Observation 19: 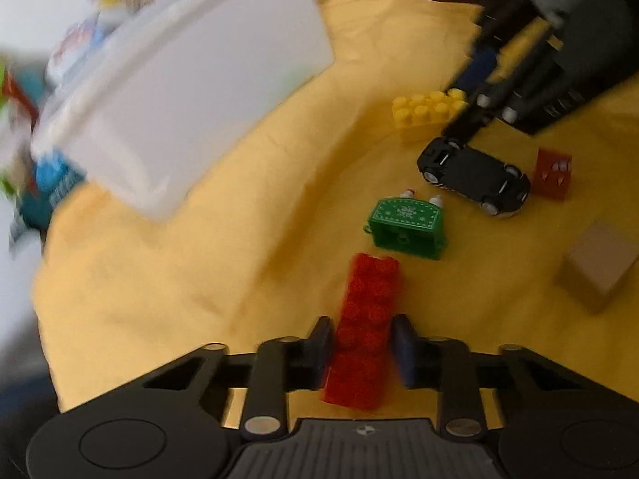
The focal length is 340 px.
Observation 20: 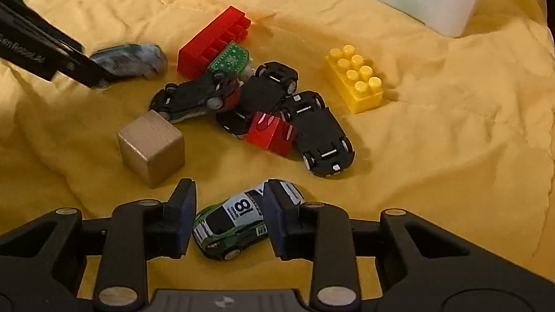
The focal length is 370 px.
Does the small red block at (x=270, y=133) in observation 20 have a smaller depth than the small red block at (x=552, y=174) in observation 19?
nope

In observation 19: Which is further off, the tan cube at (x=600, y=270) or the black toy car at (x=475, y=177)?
black toy car

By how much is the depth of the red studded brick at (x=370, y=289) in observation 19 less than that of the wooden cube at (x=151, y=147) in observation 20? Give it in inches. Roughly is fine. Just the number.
2

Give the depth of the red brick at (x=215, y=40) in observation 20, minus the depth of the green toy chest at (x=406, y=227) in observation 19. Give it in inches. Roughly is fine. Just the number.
4

